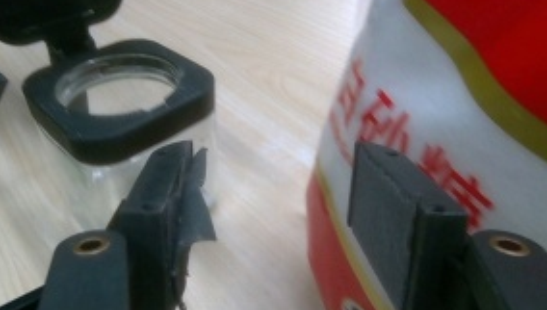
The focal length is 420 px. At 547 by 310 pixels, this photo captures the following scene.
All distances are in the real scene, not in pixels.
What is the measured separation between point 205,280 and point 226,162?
0.288 feet

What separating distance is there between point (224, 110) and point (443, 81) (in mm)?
224

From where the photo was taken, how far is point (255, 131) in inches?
11.94

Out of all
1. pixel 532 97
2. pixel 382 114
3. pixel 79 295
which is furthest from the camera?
pixel 382 114

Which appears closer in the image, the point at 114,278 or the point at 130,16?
the point at 114,278

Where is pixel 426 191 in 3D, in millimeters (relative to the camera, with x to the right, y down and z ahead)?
(28, 7, 79)

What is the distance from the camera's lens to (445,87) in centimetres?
11.1

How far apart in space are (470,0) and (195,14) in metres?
0.388

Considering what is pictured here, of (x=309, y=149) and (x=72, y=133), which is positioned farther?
(x=309, y=149)

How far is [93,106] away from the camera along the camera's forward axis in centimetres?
19.4

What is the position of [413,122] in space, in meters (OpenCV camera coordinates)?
(0.032, -0.008, 0.099)

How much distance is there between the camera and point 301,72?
37.1cm

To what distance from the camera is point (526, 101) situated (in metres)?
0.093

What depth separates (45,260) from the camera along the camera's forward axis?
0.686ft

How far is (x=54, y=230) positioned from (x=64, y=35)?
0.107m

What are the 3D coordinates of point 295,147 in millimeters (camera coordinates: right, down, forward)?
(15, -5, 293)

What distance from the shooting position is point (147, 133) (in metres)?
0.170

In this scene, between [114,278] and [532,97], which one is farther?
[532,97]

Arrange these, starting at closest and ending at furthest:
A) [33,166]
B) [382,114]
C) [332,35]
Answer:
[382,114]
[33,166]
[332,35]

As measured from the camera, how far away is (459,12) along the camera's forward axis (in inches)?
4.09

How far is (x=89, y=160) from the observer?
0.165m

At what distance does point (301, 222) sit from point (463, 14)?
0.161m
